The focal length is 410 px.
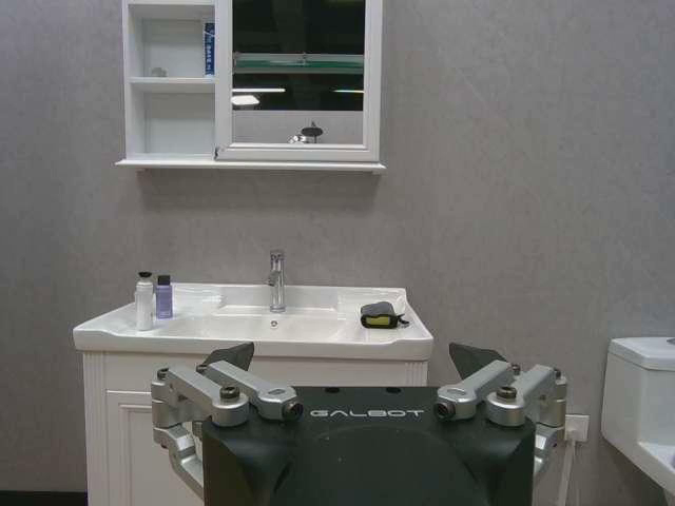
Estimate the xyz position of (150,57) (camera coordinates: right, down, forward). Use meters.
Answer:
(-0.561, -0.622, 1.264)

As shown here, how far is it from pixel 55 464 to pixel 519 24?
2.103 m

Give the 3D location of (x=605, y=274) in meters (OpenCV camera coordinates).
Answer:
(0.885, 0.057, 1.300)

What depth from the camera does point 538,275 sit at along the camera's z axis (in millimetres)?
1307

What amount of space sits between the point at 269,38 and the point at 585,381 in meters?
1.461

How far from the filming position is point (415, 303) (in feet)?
4.355

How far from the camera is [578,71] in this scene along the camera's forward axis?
124.5 centimetres

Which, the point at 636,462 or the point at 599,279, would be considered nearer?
the point at 636,462

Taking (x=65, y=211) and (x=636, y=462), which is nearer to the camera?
(x=636, y=462)

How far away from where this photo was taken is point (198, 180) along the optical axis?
1.306 m

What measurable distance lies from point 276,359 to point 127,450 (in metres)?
0.409

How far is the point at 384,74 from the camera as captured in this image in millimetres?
1256

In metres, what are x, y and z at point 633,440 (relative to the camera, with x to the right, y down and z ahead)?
(0.874, 0.530, 1.167)

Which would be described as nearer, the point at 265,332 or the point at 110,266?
the point at 265,332

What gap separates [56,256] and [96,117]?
0.475m

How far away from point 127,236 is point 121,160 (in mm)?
245

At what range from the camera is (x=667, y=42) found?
1.230m

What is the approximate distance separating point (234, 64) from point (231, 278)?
65.0 centimetres

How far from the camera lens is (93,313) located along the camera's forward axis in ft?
4.391

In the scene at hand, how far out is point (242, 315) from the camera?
1.221 meters

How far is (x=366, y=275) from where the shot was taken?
4.341 ft
